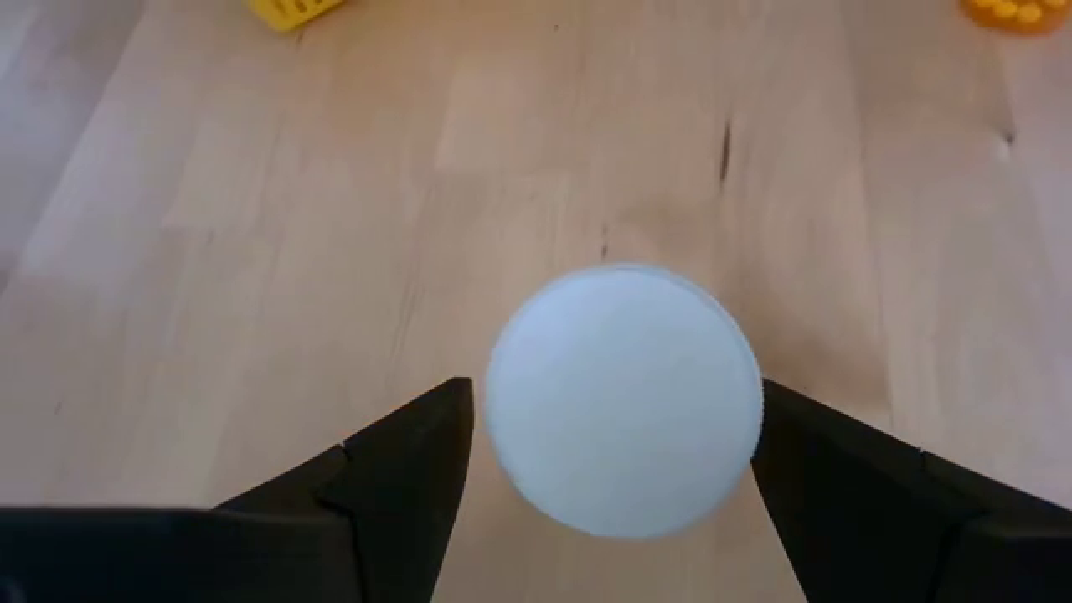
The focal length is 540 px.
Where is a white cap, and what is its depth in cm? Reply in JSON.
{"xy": [623, 407], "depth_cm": 8.1}
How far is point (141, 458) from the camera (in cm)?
15.4
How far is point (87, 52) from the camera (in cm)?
21.8
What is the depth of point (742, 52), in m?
0.190
